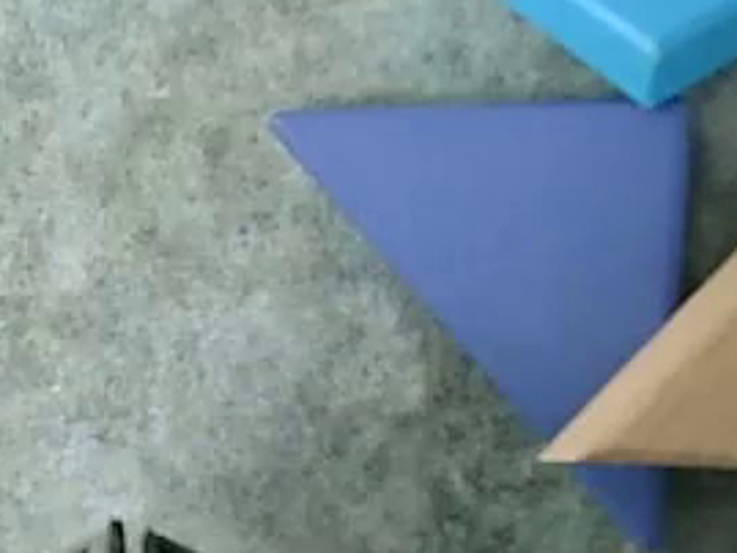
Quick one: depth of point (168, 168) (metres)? 0.142 metres
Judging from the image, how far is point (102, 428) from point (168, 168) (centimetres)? 3.1 centimetres
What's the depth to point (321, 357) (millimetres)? 137 millimetres
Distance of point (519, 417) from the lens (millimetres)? 133 millimetres
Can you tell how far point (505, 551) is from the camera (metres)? 0.131 metres
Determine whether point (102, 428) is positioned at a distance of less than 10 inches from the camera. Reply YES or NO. YES
